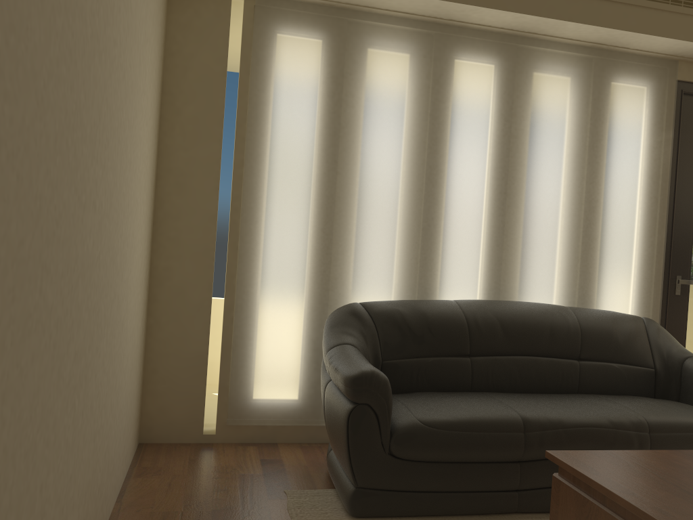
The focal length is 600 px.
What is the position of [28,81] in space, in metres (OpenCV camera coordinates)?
(-0.58, -0.33, 1.10)

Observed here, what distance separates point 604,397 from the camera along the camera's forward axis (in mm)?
3224

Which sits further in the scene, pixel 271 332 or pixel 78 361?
pixel 271 332

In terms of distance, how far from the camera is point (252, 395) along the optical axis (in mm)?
3485

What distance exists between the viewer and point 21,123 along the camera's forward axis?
3.53 feet

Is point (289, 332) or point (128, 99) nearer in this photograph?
point (128, 99)

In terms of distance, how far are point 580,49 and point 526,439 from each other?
101 inches

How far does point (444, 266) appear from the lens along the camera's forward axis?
12.2 ft

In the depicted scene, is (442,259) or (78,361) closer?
(78,361)

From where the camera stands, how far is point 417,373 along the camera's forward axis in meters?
3.22

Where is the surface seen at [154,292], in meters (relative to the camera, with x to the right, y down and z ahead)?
(-1.08, 0.18, 3.38)

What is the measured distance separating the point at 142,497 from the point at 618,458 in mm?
1976

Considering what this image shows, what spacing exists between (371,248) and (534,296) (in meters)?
1.12

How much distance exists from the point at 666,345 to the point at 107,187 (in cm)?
329

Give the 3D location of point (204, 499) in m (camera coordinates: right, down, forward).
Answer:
(-0.63, 1.07, 2.68)

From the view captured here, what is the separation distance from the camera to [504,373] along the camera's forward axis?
131 inches

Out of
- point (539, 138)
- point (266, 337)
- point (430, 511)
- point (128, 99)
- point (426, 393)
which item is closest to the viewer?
point (128, 99)

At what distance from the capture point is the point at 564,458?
2.07 meters

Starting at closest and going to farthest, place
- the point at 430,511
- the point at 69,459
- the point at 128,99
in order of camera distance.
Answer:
the point at 69,459
the point at 128,99
the point at 430,511

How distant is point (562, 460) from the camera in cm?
205

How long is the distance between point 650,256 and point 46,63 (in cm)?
388

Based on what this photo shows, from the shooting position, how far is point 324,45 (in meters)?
3.53

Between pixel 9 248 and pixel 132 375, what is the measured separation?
1967mm
